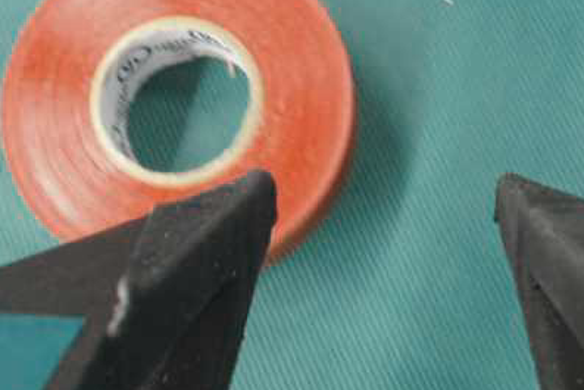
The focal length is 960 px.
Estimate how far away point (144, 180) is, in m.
0.192
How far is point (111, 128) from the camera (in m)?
0.199
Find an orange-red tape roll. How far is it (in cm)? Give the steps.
Position in the image: (158, 2)
Opposite edges: (5, 77), (353, 107)
Size in the image = sqrt((353 - 5)^2 + (107 - 77)^2) = 349 px
Real size: about 7.0 cm
Depth = focal length * real size / size in the image = 960 * 7.0 / 349 = 19.3 cm
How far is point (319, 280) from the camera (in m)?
0.208
